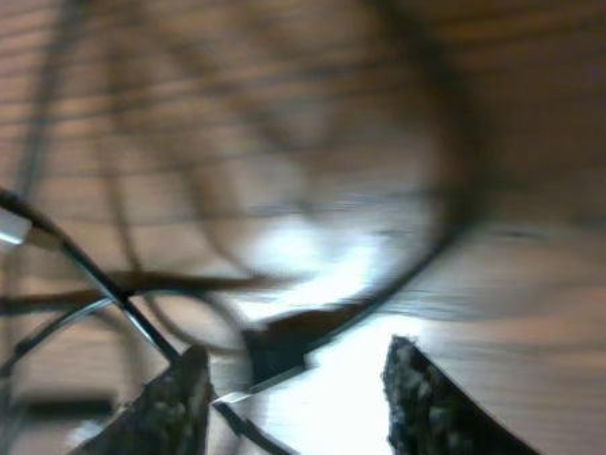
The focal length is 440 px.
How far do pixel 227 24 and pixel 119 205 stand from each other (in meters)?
0.067

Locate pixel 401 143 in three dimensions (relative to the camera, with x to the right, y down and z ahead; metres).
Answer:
(0.024, -0.021, 0.110)

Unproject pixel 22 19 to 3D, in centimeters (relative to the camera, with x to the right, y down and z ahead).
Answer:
(-8.2, -6.1, 12.4)

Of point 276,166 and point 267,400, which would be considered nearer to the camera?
point 276,166

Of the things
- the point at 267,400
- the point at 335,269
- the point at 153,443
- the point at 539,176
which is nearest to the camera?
the point at 153,443

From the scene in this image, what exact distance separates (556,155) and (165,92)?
0.331 ft

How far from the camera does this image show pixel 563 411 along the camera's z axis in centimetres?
12.6

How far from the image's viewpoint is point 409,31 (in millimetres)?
100

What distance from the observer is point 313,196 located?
121 millimetres

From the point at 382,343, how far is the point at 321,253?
3.4 centimetres

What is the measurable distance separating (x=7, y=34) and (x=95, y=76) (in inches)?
1.24

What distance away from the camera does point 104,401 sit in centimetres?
17.9

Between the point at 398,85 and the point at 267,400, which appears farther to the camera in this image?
the point at 267,400

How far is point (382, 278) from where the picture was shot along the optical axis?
0.411 feet

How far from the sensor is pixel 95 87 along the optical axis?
126 millimetres

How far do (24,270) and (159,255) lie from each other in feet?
0.206

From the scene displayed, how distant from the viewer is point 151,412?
64 mm

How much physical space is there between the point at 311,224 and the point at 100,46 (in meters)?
0.078

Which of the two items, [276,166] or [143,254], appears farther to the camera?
[143,254]

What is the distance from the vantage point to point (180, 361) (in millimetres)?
82

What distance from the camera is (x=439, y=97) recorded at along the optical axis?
10.4 centimetres

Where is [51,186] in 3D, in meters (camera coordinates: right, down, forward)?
(-0.085, -0.014, 0.144)

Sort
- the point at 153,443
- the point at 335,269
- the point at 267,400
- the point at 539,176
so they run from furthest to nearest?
the point at 267,400 > the point at 335,269 > the point at 539,176 > the point at 153,443
